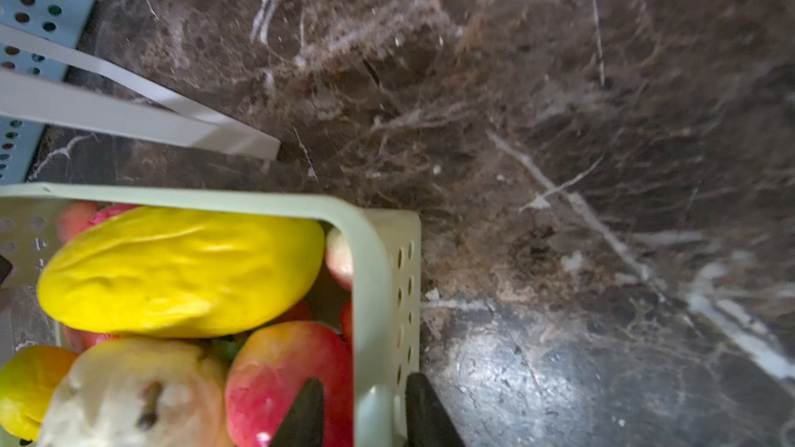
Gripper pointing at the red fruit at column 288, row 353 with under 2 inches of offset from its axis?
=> Yes
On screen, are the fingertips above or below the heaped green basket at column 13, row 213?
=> Below
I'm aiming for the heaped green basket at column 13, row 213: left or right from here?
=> Left
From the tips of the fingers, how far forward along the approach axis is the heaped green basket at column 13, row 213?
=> Around 12.8 centimeters
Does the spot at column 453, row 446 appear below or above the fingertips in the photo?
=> Below
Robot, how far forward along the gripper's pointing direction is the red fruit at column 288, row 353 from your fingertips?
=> Around 1.6 centimeters
